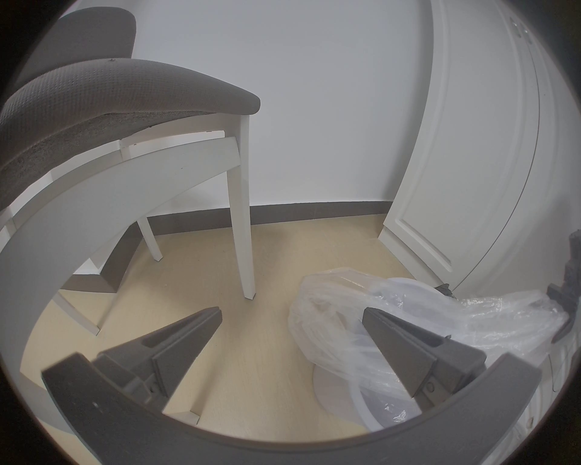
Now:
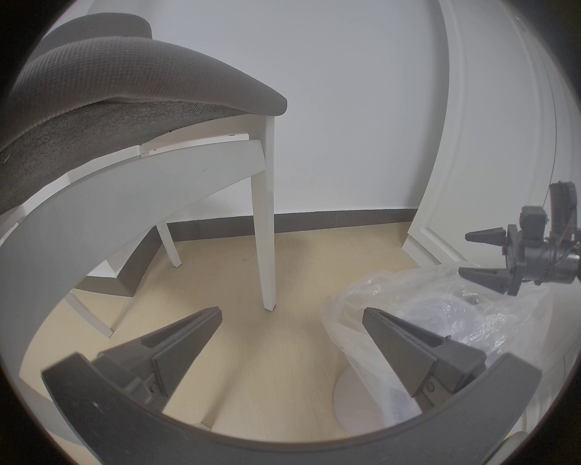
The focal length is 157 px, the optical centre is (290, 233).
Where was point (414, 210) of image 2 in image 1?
[390, 202]
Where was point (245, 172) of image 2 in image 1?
[221, 167]
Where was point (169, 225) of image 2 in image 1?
[149, 219]
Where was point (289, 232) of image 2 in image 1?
[267, 224]
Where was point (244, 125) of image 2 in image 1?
[220, 123]
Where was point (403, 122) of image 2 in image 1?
[381, 118]
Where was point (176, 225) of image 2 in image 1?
[156, 218]
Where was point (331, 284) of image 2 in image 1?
[308, 273]
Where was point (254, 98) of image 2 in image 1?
[227, 102]
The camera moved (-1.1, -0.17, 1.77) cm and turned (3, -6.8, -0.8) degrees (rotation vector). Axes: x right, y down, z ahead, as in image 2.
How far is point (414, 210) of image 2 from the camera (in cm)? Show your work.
Same point in image 1: (390, 202)
Lens distortion: too large to triangulate
Estimated depth ≈ 80.8 cm
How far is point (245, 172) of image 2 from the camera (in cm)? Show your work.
Same point in image 1: (221, 167)
Lens distortion: too large to triangulate
Estimated depth ≈ 15.3 cm
